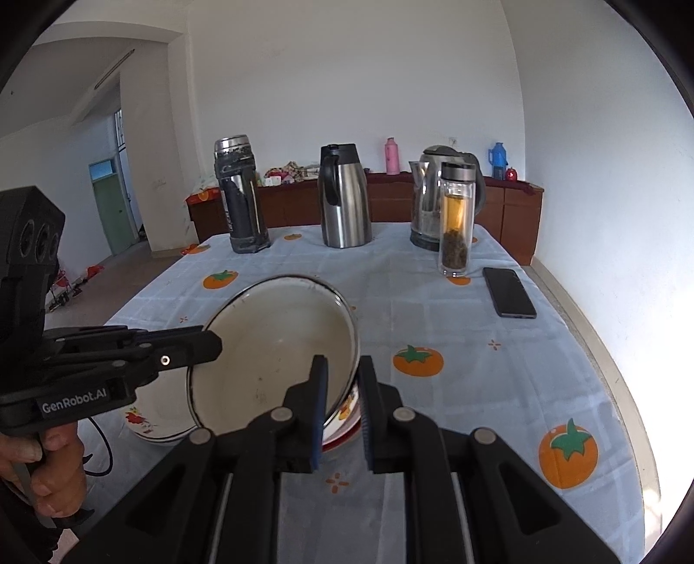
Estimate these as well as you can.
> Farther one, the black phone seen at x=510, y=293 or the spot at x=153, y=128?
The spot at x=153, y=128 is the farther one.
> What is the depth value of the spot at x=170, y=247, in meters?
The spot at x=170, y=247 sits about 3.34 m away.
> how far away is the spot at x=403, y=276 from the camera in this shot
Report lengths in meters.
Roughly 0.50 m from the viewpoint.
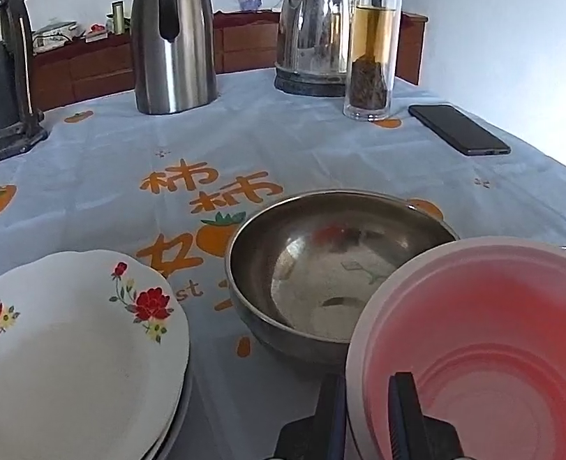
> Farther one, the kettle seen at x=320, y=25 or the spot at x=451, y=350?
The kettle seen at x=320, y=25 is the farther one.
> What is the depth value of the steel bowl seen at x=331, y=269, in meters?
The steel bowl seen at x=331, y=269 sits about 0.25 m away.
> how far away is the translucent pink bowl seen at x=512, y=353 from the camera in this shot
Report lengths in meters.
Roughly 0.15 m from the viewpoint.
